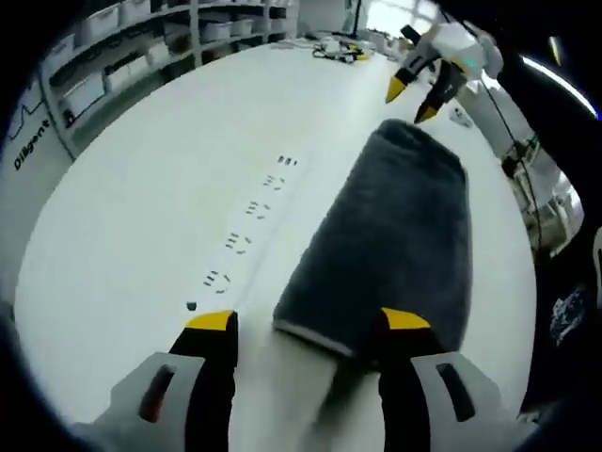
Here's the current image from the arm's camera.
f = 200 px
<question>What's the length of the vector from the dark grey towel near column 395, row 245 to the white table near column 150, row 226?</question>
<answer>about 26.9 cm</answer>
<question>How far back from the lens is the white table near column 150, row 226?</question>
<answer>about 18.4 cm</answer>
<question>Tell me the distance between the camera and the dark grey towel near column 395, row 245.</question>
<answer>about 17.6 cm</answer>
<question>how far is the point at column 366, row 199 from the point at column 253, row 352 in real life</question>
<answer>about 18.3 cm</answer>
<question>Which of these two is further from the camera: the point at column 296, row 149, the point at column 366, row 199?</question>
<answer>the point at column 296, row 149</answer>
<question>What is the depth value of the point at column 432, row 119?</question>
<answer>about 43.5 cm</answer>
